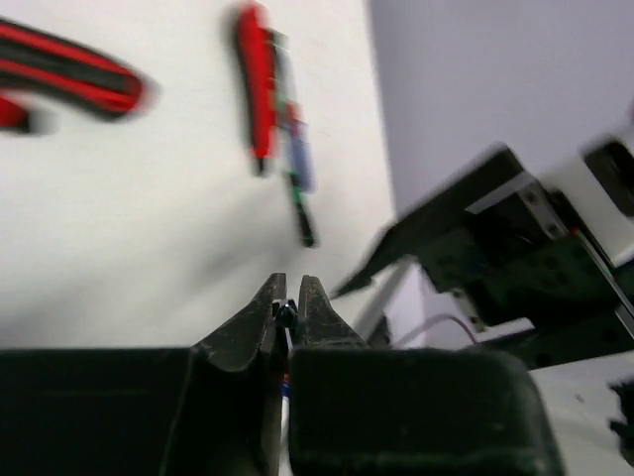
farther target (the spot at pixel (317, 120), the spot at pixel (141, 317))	spot at pixel (317, 120)
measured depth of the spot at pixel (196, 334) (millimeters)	348
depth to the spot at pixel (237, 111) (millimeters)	369
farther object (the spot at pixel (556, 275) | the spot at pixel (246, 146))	spot at pixel (246, 146)
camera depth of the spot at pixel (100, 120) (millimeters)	263
